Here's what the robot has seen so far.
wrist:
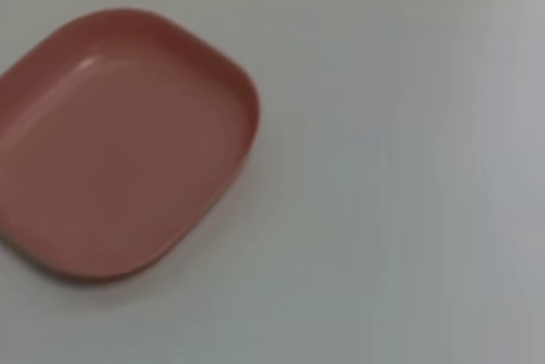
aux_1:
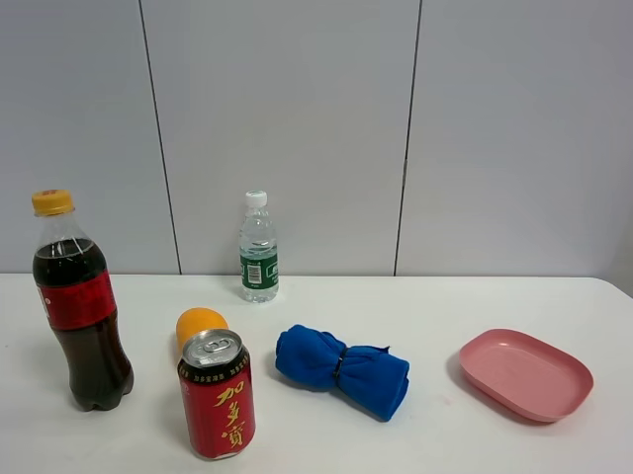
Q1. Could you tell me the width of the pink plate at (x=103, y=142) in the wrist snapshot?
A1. 5.8 in

